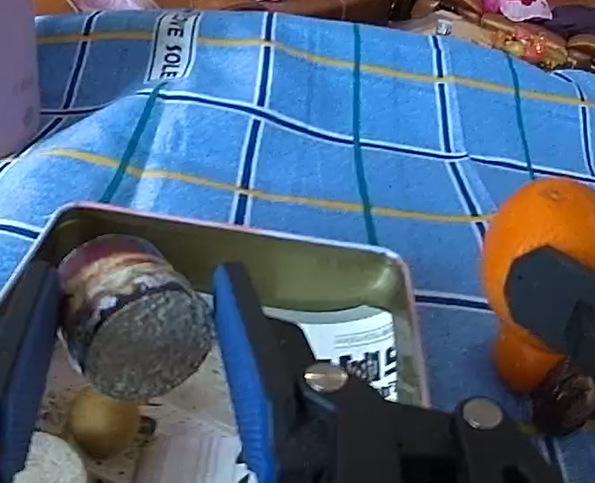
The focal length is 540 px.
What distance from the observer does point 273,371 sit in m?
0.088

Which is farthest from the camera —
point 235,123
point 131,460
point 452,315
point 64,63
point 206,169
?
point 64,63

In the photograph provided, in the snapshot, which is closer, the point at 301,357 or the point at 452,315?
the point at 301,357

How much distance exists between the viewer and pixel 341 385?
0.086 metres

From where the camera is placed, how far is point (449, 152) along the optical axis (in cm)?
40.3

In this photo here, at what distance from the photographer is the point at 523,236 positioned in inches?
4.72

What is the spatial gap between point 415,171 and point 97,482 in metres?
0.295

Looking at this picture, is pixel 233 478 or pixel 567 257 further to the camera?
pixel 233 478

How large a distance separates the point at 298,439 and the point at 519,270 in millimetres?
65

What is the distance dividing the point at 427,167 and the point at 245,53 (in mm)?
168

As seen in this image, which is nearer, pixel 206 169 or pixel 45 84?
pixel 206 169

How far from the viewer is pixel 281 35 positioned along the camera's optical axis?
1.375 feet

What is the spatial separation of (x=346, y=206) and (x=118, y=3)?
122.0cm

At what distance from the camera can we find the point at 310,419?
83mm

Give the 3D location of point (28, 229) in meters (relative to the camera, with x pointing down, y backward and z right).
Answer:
(-0.003, -0.248, -0.136)

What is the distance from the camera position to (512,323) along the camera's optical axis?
12.0cm

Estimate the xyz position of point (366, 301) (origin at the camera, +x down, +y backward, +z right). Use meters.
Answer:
(0.027, -0.235, 0.031)

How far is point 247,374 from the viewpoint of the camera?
0.299 feet

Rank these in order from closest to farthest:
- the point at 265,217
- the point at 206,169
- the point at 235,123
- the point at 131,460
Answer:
the point at 131,460 < the point at 265,217 < the point at 206,169 < the point at 235,123

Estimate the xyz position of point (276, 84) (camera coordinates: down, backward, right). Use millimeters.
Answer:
(-116, -387, -13)

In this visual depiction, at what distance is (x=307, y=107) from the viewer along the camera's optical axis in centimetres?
39.0

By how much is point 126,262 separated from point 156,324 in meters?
0.017

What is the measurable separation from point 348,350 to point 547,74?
0.374 metres
